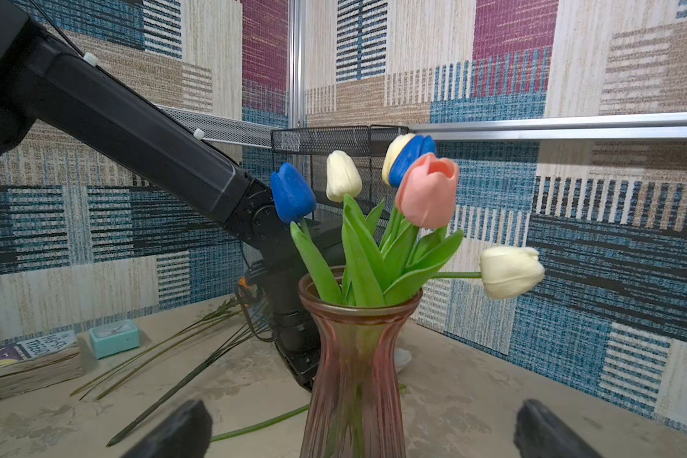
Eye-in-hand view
I need to point straight at the blue tulip seen at <292, 194>. How much left/right, how much up/down? A rough figure will do. Answer in a sentence.
Go 5cm to the left and 0cm up.
Whether the pink tulip seen at <426, 198> is to the gripper's right.
yep
would 20cm of forward travel leave the gripper short of the white tulip seen at <511, 267>
nope
Does the white tulip seen at <511, 267> lie left or right of the jaws? Answer in a sentence.
I'd say right.
By how much should the gripper move forward to bring its tips level with the blue tulip seen at <292, 194>? A rough figure will do. Tell me briefly.
Something like 18cm.
